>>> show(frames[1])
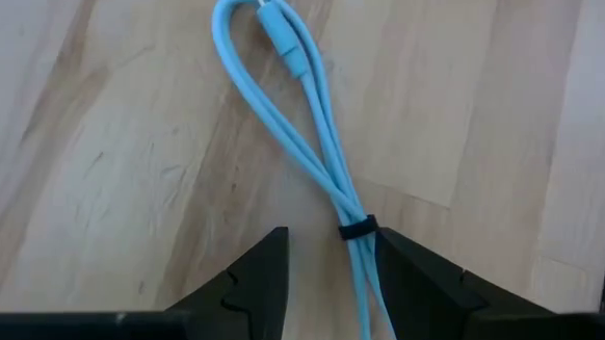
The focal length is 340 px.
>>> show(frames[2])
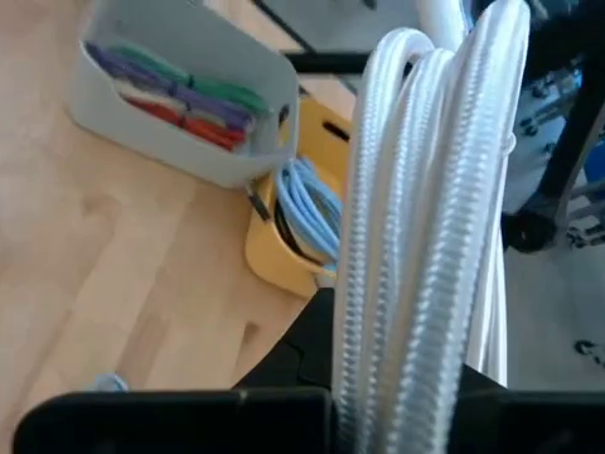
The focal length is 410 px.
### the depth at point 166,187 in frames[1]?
95 mm

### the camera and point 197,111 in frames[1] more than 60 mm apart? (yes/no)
yes

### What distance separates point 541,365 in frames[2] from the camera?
2645 mm

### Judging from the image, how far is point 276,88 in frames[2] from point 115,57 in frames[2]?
165 mm

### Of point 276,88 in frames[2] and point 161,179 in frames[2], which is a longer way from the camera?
point 276,88 in frames[2]

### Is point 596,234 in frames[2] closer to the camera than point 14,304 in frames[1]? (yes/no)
no

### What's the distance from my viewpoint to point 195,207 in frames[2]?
392 mm

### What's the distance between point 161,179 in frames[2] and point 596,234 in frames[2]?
4324 mm

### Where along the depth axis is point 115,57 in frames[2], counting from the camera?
344 mm

